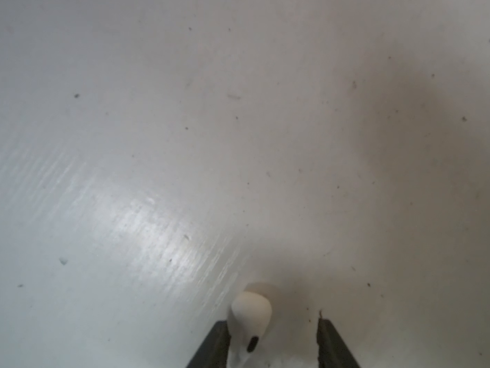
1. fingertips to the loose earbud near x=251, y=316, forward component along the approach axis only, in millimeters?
About 8 millimeters, forward only.
